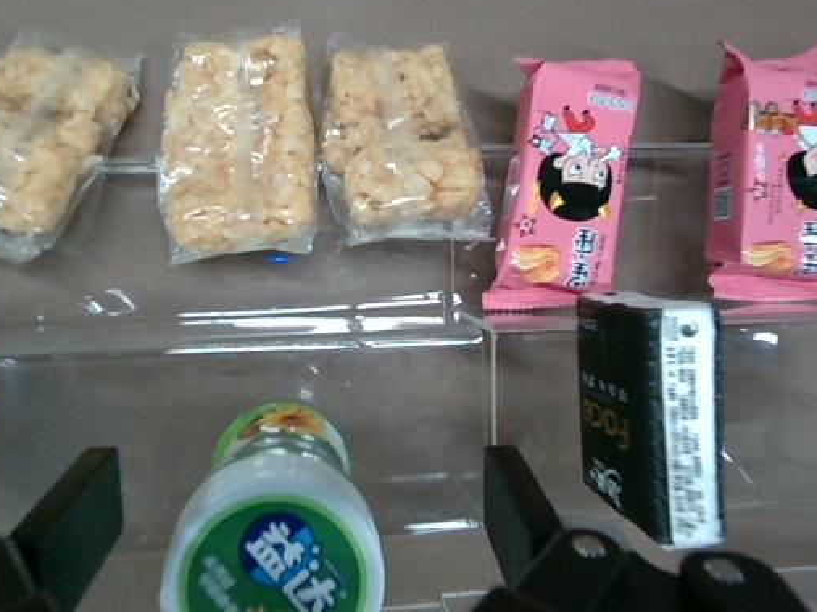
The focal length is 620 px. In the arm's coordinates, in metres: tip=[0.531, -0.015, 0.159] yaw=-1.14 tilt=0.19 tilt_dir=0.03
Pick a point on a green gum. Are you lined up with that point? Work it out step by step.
Green gum: at (274, 540)
Where the gripper would land: (306, 359)
Gap right in the picture ≈ -0.008 m
Gap up in the picture ≈ -0.019 m
Picture right, in the arm's axes = (cos(yaw), sin(yaw)) = (cos(-1.14), sin(-1.14)) = (0.418, -0.909)
Picture up, in the arm's axes = (-sin(yaw), cos(yaw)) = (0.909, 0.418)
Move = gap right × picture right + gap up × picture up = -0.008 × (0.418, -0.909) + (-0.019) × (0.909, 0.418) = (-0.021, -0.001) m
Target = tip + move = (0.531, -0.015) + (-0.021, -0.001) = (0.510, -0.016) m
Length of the move = √((-0.021)² + (-0.001)²) = 0.021 m
Lined up (within 0.02 m)? 0.021 ≥ 0.02, so no
